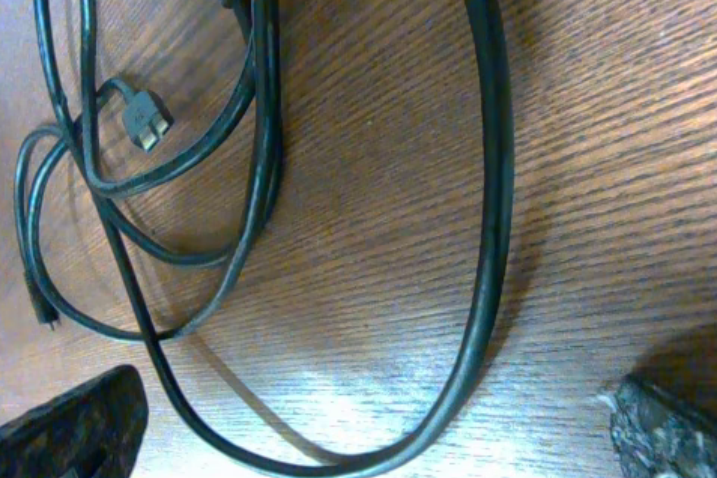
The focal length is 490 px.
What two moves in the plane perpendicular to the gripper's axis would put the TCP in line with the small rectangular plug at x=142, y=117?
left 95 millimetres; up 28 millimetres

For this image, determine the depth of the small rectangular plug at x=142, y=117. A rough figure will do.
~189 millimetres

